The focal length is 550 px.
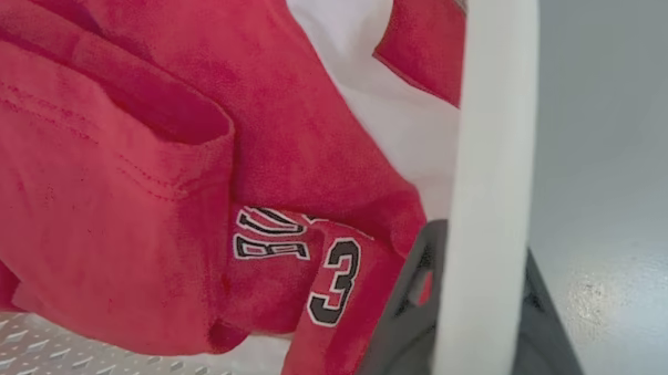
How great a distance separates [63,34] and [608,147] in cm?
18.7

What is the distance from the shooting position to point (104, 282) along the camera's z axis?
18.6 cm

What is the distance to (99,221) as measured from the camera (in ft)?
0.583

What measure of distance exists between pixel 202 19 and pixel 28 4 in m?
0.050

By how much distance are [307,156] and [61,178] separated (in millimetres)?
69

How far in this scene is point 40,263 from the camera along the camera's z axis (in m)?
0.192

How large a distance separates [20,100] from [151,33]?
3.9 centimetres

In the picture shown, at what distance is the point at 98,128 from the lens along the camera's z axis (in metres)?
0.165

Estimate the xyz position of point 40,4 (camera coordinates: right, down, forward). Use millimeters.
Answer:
(-84, -54, 175)

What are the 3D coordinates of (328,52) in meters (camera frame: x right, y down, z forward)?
(-0.001, -0.039, 0.159)

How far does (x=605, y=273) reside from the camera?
0.671 feet

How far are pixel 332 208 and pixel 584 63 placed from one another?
0.112m

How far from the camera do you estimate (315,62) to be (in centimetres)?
16.1

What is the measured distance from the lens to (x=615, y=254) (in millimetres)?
201

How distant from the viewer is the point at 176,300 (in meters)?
0.179

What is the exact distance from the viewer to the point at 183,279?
0.176 metres

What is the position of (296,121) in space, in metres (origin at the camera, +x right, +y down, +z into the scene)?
(-0.011, -0.020, 0.169)

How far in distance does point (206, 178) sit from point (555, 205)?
131mm
